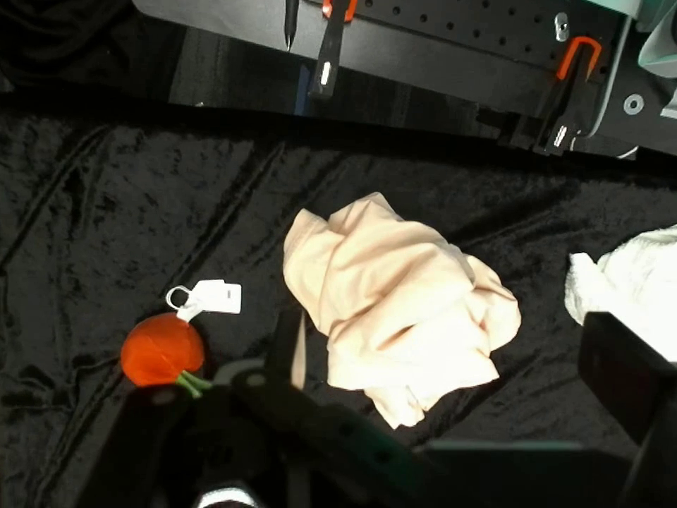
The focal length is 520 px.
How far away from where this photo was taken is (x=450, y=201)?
525 millimetres

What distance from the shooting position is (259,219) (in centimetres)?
52.6

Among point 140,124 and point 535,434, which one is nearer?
point 140,124

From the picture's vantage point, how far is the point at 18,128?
1.607ft

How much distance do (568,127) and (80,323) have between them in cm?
52.8

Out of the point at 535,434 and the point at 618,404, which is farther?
the point at 535,434

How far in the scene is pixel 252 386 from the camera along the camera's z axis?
112 millimetres

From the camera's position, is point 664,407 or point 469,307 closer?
point 664,407

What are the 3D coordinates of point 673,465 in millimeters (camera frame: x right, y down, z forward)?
(53, 33, 81)

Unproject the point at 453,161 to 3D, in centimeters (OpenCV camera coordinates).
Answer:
(11.5, -9.3, 51.7)

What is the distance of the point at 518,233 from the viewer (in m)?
0.54

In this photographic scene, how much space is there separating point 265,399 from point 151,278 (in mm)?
472

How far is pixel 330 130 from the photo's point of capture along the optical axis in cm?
53.0

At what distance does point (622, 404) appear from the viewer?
135mm

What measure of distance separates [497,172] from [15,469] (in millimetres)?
643

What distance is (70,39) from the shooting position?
1.21m

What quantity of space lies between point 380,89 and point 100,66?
66.3 centimetres

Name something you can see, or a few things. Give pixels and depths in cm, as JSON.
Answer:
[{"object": "red plush", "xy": [162, 350], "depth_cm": 50.4}]
